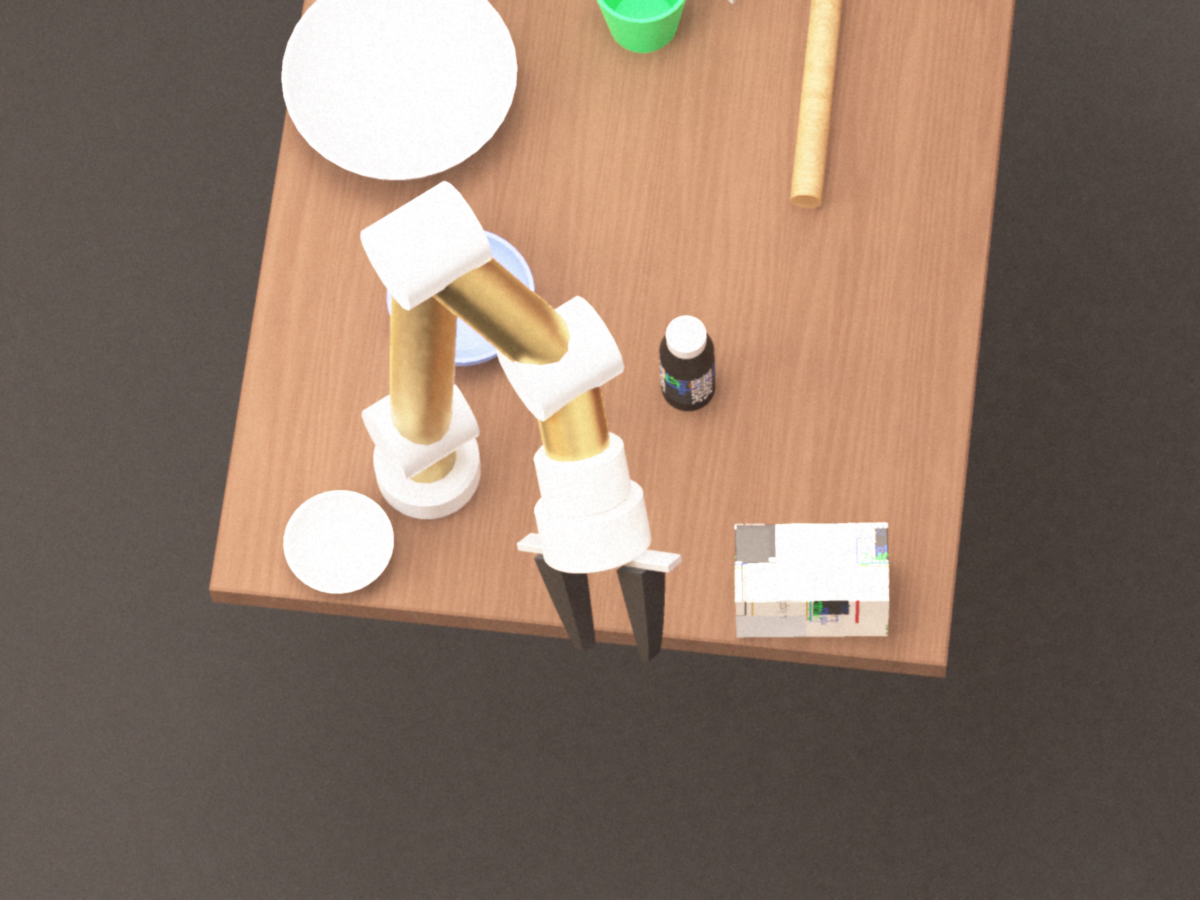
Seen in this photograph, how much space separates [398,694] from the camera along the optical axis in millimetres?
4736

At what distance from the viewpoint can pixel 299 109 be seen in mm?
4171

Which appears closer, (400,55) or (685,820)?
(400,55)

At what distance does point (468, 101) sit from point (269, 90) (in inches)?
31.36

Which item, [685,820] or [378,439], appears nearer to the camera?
[378,439]

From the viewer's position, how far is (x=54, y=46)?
4998 millimetres

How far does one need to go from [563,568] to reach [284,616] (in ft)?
3.517

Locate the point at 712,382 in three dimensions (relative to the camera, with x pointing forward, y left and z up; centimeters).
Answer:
(408.2, -8.8, 5.3)

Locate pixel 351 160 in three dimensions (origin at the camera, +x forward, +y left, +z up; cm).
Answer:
(416.9, 19.8, 23.0)

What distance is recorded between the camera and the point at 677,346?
158.06 inches

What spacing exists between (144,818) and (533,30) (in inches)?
34.91

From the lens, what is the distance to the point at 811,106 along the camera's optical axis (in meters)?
4.174

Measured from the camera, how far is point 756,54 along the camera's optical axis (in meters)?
4.222

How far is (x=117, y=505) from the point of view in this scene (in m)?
4.815

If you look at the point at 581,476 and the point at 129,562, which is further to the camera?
the point at 129,562

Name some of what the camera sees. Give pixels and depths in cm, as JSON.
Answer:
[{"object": "bottle", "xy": [687, 365], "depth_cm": 403.1}]

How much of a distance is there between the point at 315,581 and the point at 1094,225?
44.37 inches

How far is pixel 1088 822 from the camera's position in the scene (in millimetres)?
4668
